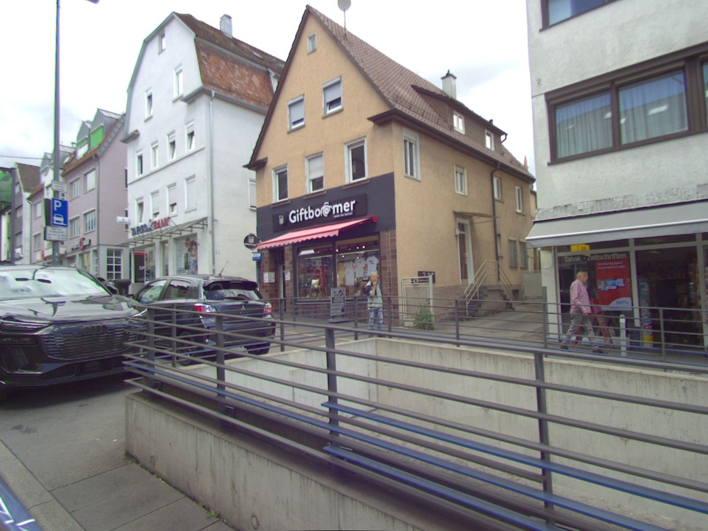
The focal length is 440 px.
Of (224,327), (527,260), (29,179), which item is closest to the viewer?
(224,327)

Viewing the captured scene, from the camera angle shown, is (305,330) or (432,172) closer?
(305,330)

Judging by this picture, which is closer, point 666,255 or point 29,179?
point 666,255

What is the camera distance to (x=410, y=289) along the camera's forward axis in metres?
14.4

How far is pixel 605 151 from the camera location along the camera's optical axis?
10.6m

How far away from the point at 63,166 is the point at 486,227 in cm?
3811

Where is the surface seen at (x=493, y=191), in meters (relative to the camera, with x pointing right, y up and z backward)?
(6.26, 3.24, -20.11)

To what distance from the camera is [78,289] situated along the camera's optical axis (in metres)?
7.25

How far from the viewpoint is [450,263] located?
1667 cm

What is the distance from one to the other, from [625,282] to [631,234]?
2.32 metres

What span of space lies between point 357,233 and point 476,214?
4859 millimetres

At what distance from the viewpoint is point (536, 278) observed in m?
21.6

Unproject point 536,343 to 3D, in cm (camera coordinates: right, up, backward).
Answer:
(443, -184, -1088)

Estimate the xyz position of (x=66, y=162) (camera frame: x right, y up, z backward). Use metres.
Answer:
(-26.09, 9.12, -39.19)

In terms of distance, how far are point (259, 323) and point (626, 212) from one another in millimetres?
7648

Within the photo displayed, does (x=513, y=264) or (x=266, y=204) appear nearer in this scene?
(x=266, y=204)

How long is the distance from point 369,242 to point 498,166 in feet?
24.9

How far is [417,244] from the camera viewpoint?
1498 centimetres

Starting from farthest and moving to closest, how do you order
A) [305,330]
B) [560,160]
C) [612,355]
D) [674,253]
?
1. [674,253]
2. [305,330]
3. [560,160]
4. [612,355]

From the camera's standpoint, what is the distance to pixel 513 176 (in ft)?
72.3

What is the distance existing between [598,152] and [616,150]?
16.5 inches

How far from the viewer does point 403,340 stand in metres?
11.3

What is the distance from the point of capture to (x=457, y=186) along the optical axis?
58.4 ft
